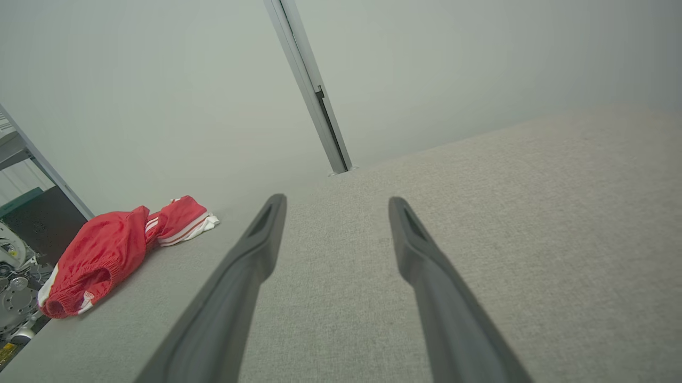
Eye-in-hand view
- Depth to pixel x=506, y=107, please.
a: 99 cm b: 66 cm
- b
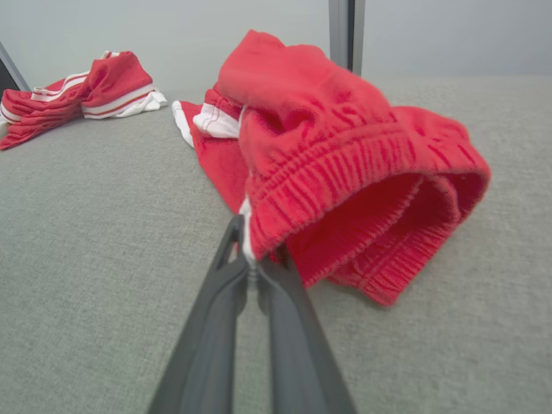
- Depth to pixel x=269, y=5, please.
a: 99 cm b: 60 cm c: 165 cm d: 36 cm
- b
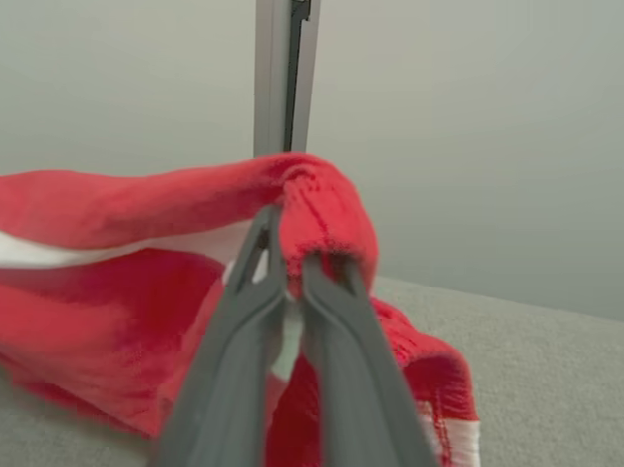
- Depth to pixel x=401, y=185, please.
a: 92 cm b: 151 cm c: 57 cm
- c
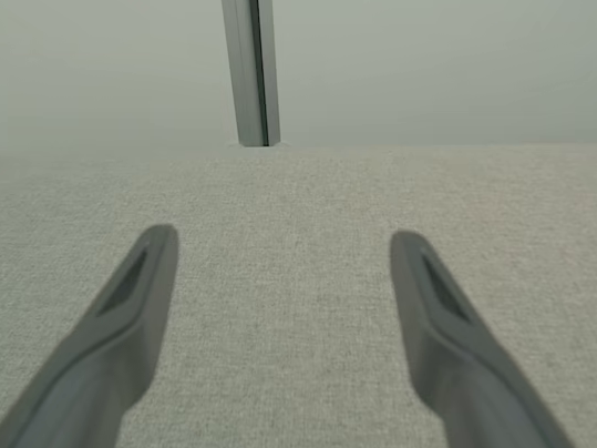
- Depth to pixel x=269, y=59, please.
a: 15 cm b: 74 cm c: 162 cm d: 34 cm
- b
